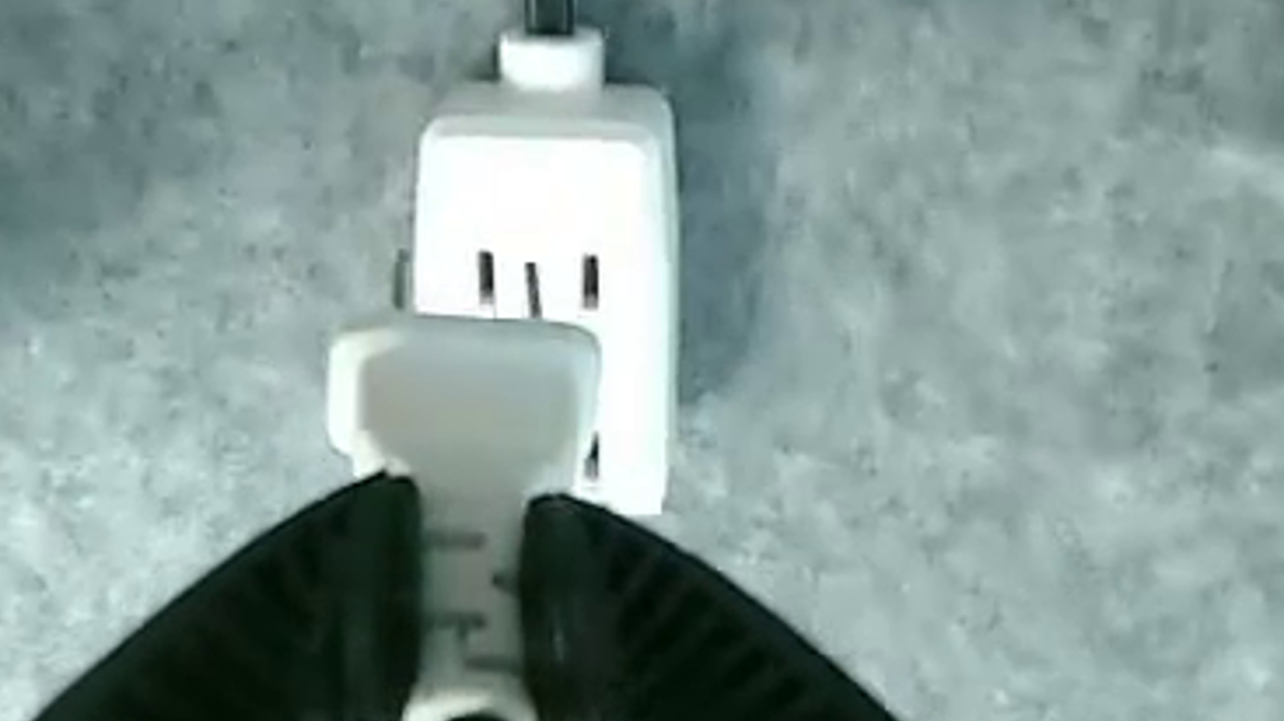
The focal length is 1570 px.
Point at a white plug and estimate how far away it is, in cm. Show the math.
Pixel: (544, 162)
Edges: (411, 274), (676, 274)
Size in the image = 676 − 411 = 265 px
Real size ≈ 3.0 cm
Distance = focal length × real size / size in the image = 1570 × 3.0 / 265 = 17.8 cm
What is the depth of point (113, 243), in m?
0.200
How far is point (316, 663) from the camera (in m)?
0.107
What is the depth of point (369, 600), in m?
0.111
